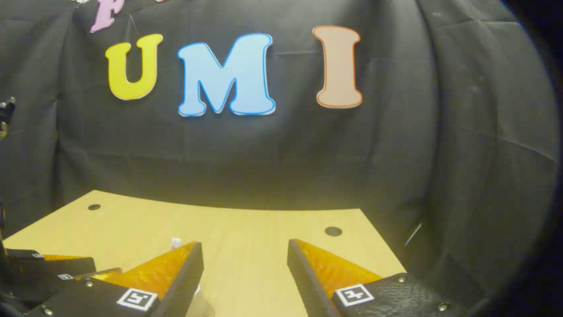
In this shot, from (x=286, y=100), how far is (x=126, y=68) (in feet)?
2.255

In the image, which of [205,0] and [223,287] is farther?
[205,0]

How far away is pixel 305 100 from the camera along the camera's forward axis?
24.45 inches

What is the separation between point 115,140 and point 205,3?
2.454ft

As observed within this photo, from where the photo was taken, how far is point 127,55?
2.058 feet

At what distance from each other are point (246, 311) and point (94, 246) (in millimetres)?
418

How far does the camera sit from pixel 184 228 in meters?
0.523

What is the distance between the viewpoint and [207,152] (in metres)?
0.702

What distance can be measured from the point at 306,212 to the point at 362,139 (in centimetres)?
31.7

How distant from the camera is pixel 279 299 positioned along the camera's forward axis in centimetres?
30.9

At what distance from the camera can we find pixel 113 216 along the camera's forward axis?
0.511 m

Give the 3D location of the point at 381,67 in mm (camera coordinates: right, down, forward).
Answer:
(332, -316, 567)

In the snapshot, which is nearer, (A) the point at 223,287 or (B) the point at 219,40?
(A) the point at 223,287

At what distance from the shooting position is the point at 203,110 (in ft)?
2.210

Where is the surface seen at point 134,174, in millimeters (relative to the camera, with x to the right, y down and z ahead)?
(-602, 80, 730)

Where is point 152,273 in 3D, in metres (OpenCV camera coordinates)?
(-0.067, 0.074, 0.086)

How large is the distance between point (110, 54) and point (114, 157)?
1.801 feet

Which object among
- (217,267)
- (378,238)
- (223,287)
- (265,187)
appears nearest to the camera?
(223,287)

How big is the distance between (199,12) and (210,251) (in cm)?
90.5

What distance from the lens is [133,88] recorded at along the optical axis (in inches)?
26.04

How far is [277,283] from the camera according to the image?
13.85 inches

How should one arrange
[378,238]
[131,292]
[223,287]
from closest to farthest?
[131,292], [223,287], [378,238]

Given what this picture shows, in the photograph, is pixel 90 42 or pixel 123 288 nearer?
pixel 123 288
